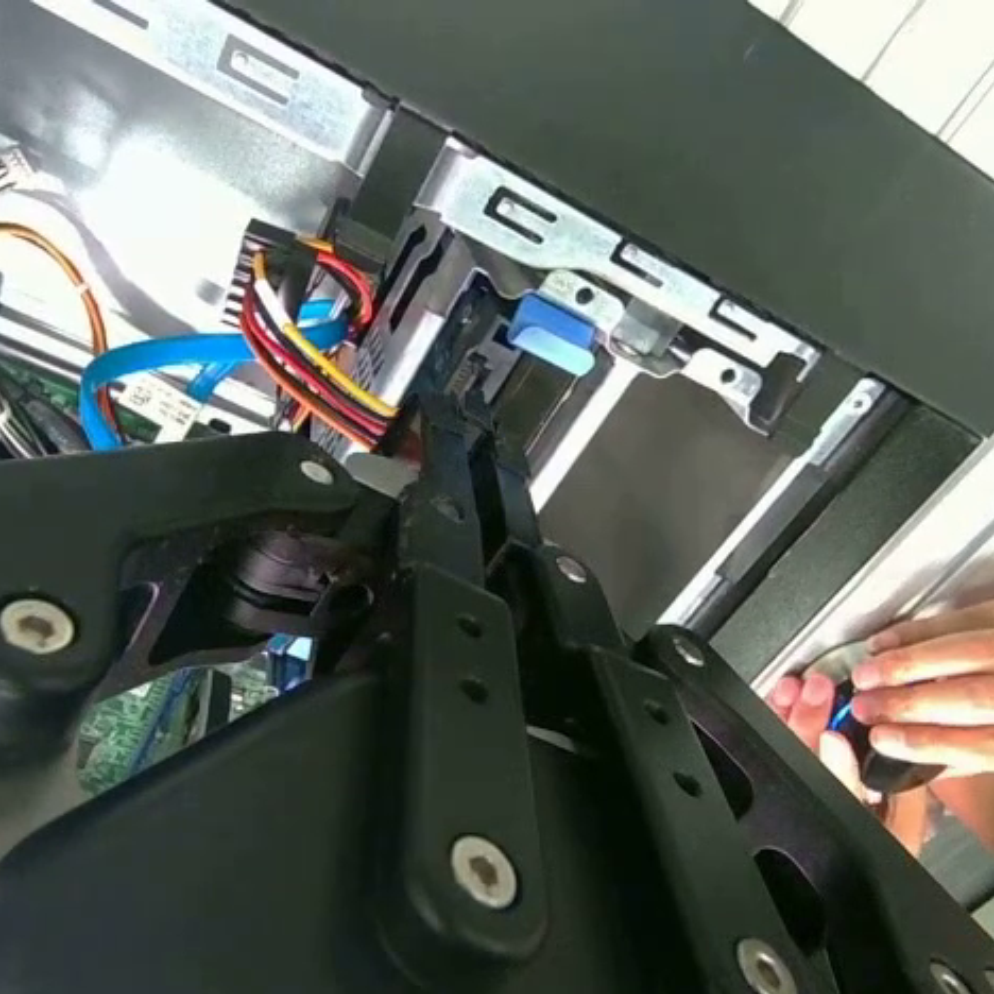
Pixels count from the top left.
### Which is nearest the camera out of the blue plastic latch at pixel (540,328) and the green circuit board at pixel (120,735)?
the blue plastic latch

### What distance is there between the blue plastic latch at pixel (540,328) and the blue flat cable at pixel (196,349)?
0.091 meters

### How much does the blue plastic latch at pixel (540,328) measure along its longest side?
0.017 meters

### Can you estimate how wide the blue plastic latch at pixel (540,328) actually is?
0.010 meters

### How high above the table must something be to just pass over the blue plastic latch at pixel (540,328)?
0.163 meters

